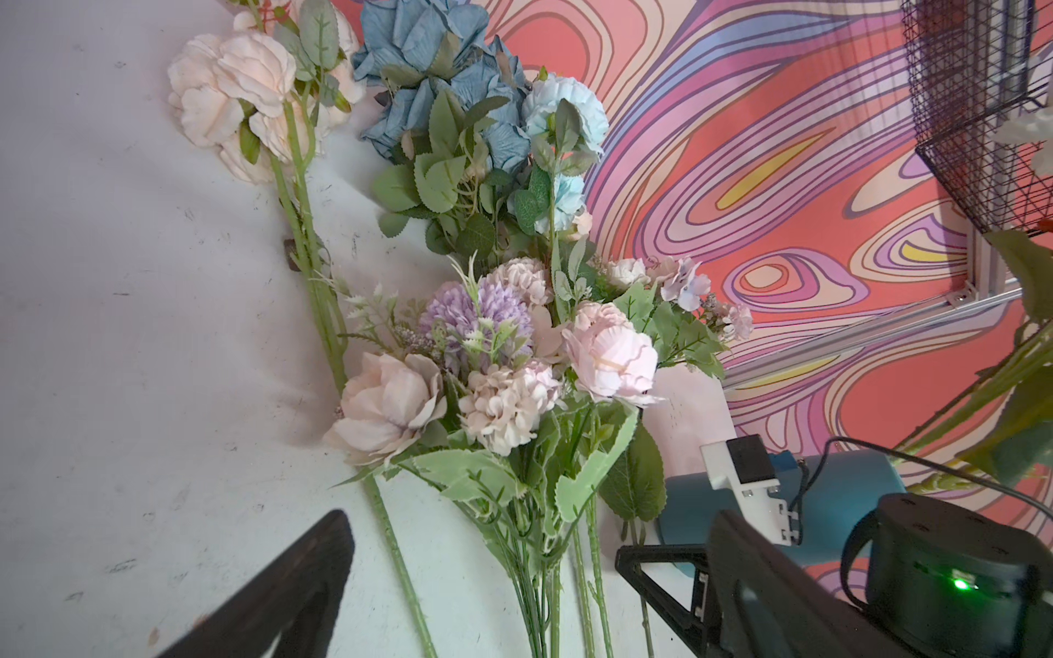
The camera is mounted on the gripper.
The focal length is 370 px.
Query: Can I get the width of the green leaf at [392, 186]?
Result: about 2.8 centimeters
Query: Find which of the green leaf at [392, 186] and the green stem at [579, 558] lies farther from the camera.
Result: the green stem
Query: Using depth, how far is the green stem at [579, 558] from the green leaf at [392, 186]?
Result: about 30.4 centimeters
